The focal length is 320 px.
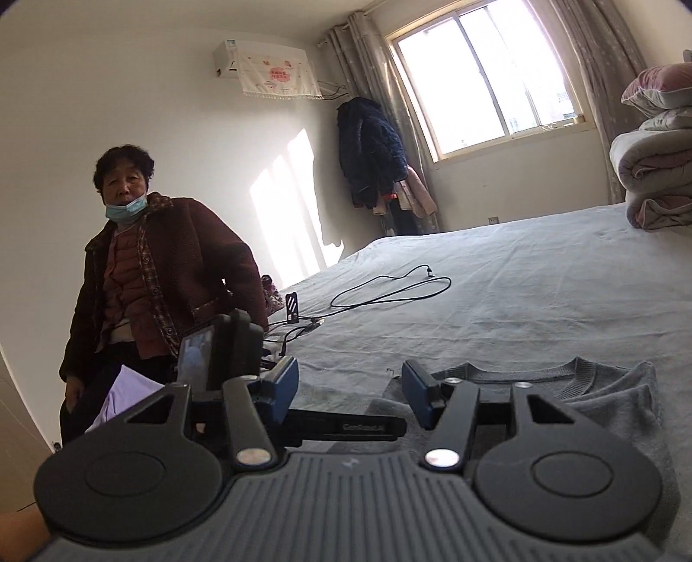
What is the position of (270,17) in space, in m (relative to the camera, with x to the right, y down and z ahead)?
(-0.666, -2.316, 1.970)

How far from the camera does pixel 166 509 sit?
0.133 feet

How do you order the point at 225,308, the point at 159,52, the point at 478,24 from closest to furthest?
1. the point at 225,308
2. the point at 159,52
3. the point at 478,24

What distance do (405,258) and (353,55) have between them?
240.5 centimetres

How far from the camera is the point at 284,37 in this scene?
235.2cm

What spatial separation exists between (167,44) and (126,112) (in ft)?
2.34

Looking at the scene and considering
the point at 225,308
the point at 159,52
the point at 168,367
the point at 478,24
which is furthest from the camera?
the point at 478,24

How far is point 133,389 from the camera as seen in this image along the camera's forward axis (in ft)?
1.41

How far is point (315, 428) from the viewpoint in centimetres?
19.1

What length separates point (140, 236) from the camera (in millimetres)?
753

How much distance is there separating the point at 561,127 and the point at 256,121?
230.2 cm

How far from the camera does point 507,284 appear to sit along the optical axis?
26.29 inches

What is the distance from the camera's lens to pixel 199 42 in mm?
1751

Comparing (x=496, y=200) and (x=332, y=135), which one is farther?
(x=332, y=135)

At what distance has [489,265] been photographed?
2.793 ft

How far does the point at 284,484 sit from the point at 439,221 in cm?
288.5

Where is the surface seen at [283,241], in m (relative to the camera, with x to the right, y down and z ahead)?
(-0.464, -0.323, 2.269)

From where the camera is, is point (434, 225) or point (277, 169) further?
point (434, 225)

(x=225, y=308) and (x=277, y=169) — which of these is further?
(x=277, y=169)

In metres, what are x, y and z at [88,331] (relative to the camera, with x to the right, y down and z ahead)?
(-0.800, 0.139, 0.742)

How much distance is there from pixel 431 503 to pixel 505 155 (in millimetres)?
2694

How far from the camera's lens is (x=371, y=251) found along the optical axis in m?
1.76

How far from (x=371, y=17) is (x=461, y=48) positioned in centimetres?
96.6
